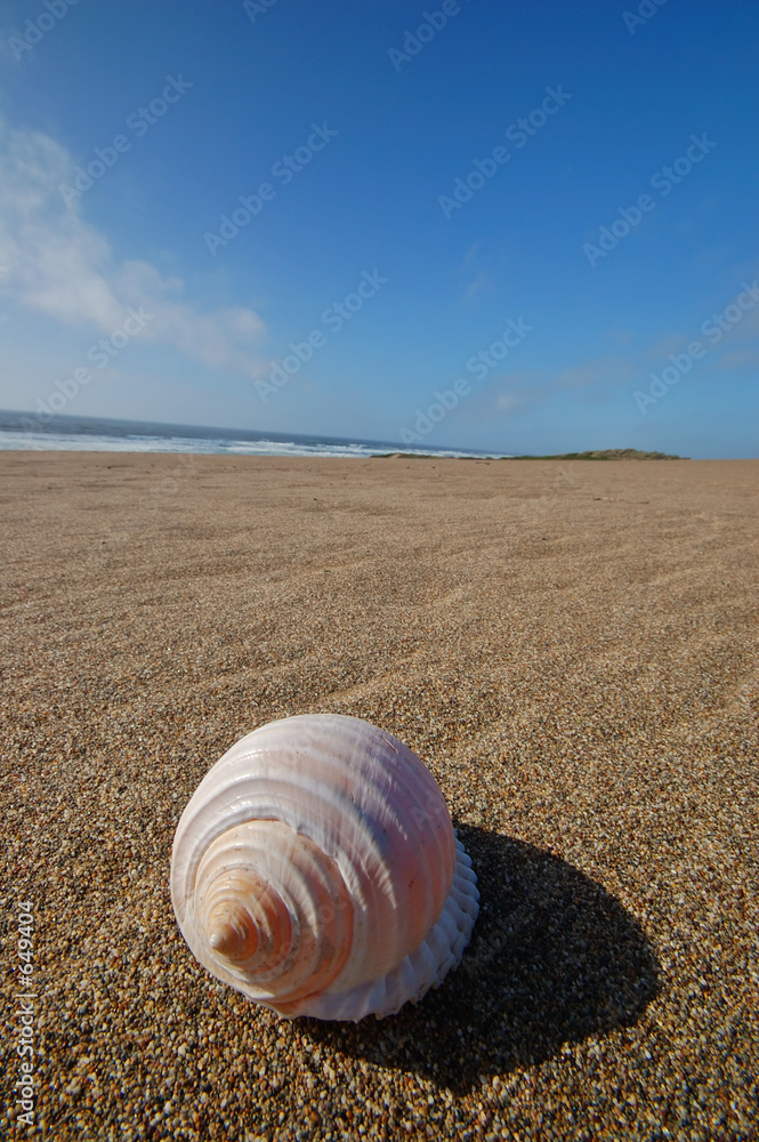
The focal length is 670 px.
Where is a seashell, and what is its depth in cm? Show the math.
Pixel: (322, 871)
Opposite edges: (224, 755), (425, 992)
Size in the image = √((425 - 224)² + (992 - 755)²) = 311 px
Physical size ≈ 8.0 cm
Distance from the camera = focal length · physical size / size in the image = 670 · 8.0 / 311 = 17.2 cm
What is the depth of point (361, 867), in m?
0.169
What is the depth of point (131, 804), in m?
0.252
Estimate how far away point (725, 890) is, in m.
0.220
